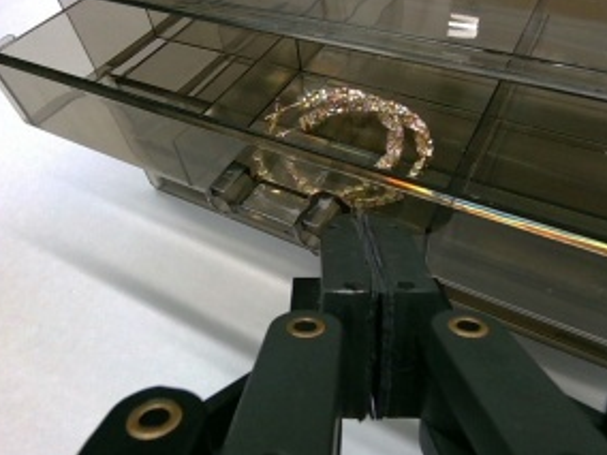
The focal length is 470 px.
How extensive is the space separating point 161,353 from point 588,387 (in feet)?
0.519

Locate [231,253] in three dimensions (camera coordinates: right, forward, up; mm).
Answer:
(-32, 212, -12)

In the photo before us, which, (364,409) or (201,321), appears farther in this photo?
(201,321)

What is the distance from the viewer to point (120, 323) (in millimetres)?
197

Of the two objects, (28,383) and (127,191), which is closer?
(28,383)

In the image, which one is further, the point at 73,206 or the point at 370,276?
the point at 73,206

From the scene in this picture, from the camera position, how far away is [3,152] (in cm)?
27.8

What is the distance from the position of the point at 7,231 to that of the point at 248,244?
126 millimetres

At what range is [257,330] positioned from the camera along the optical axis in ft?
0.614

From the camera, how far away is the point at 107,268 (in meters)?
0.216

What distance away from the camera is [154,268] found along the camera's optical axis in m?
0.212

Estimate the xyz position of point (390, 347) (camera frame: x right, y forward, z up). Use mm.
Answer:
(15, 79, -20)

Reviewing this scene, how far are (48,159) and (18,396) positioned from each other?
0.141 metres

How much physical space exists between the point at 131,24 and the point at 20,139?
0.503 ft

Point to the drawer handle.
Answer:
(321, 210)

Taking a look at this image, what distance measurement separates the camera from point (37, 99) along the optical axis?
16.3 centimetres

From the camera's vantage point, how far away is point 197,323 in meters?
0.192

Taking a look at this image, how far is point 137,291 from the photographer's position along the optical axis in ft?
0.674
